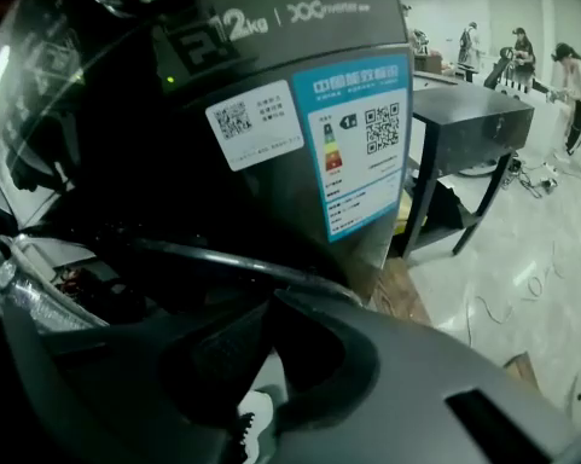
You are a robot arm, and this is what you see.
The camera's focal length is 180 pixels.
the blue label located at (352, 146) distance from the spot at pixel (429, 220) (centimetres)	83.8
viewer distance to the spot at pixel (288, 51) (centimetres)	5.3
the spot at pixel (387, 308) depth (centimetres)	61.1
closest to lens, the spot at pixel (399, 299) or the washing machine located at (249, 56)	washing machine located at (249, 56)
